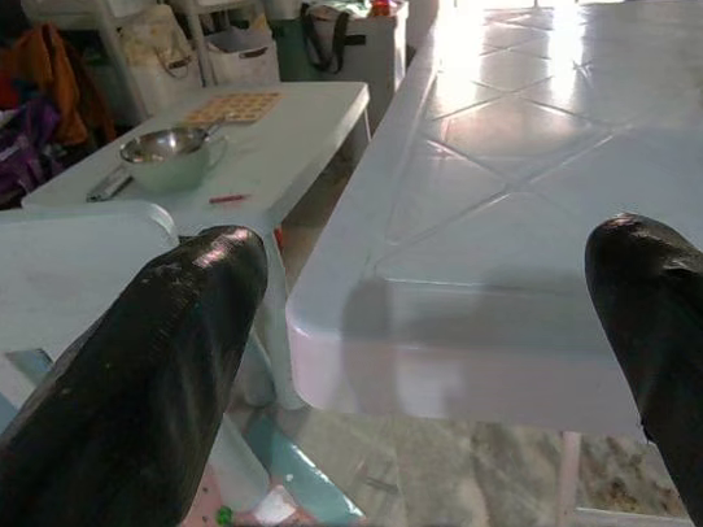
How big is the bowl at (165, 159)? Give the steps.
Actual size: about 13.6 cm
Endpoints: (121, 159), (209, 159)
Size in the image = 209 - 121 = 88 px
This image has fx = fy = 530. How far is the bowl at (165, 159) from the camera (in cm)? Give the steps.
Depth = focal length * actual size / size in the image = 530 * 13.6 / 88 = 81.9 cm
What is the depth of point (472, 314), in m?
0.183
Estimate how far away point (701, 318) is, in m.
0.067
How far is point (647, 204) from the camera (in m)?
0.250
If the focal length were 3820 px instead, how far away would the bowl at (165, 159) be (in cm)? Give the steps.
Depth = focal length * actual size / size in the image = 3820 * 13.6 / 88 = 590.4 cm
